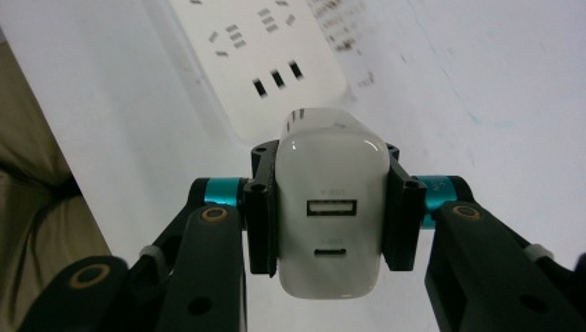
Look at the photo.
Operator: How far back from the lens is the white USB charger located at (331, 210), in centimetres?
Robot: Approximately 8.9 centimetres
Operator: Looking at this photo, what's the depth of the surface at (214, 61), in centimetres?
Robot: Approximately 20.8 centimetres
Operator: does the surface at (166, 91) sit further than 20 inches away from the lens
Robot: Nope
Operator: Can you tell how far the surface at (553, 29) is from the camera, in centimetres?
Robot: Approximately 24.1 centimetres
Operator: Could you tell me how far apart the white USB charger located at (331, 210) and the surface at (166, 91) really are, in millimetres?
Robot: Approximately 198 millimetres
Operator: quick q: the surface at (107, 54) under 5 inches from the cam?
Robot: Nope
